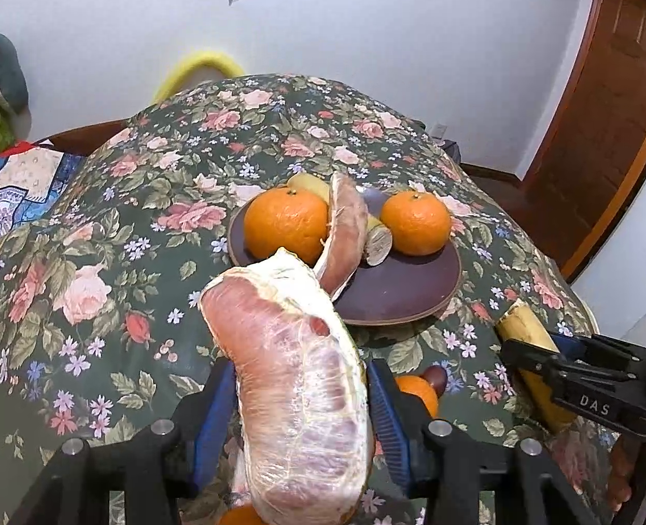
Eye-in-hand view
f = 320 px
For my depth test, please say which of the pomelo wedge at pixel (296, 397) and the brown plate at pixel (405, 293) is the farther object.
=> the brown plate
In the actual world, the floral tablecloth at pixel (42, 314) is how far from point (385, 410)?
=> 21.4 cm
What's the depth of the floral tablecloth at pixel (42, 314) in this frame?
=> 14.8 cm
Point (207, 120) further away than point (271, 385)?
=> yes
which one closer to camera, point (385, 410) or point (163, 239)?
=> point (385, 410)
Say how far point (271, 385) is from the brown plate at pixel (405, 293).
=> 15.4 cm
